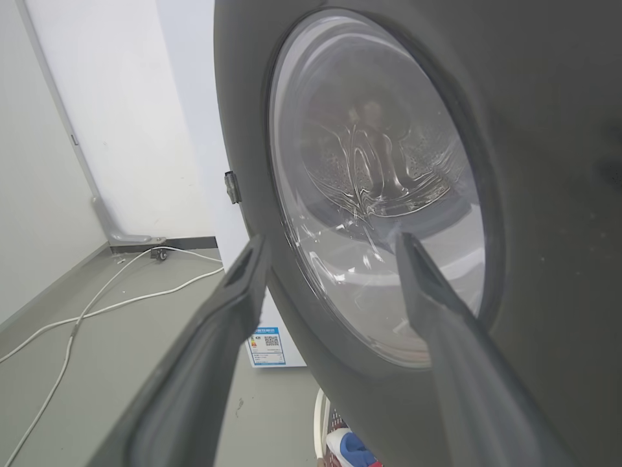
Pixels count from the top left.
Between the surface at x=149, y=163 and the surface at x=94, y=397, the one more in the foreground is the surface at x=94, y=397.
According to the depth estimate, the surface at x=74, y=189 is 112.7 cm from the camera.
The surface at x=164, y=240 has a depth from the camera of 126.1 cm.
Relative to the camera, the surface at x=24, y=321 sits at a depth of 96.8 cm.
